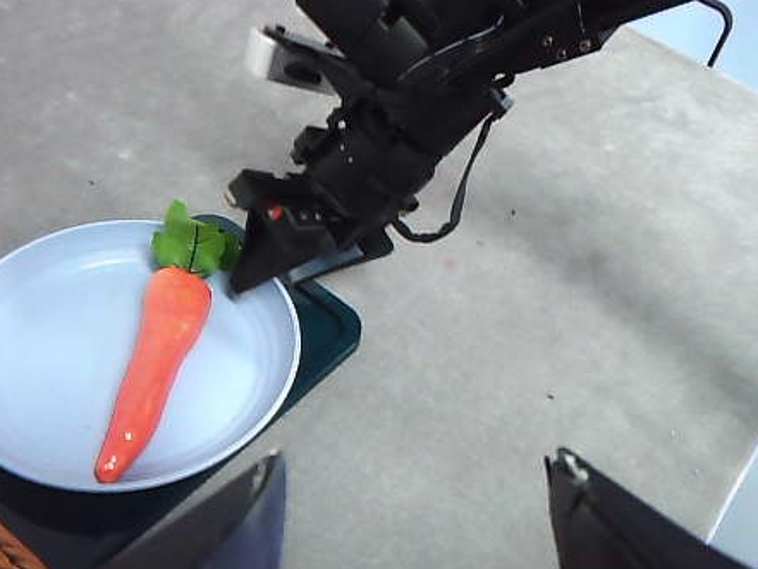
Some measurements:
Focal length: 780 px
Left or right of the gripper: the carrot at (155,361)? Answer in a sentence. From the hand's current position, the carrot at (155,361) is to the left.
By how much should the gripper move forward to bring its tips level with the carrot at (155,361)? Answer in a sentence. Measured along the approach axis, the fingertips are short of the carrot at (155,361) by 32.0 cm.
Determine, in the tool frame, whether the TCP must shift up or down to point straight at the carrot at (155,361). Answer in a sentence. For pointing at the carrot at (155,361), the required vertical shift in gripper coordinates is down.
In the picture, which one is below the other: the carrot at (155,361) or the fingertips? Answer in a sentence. In the picture, the fingertips are below the carrot at (155,361).
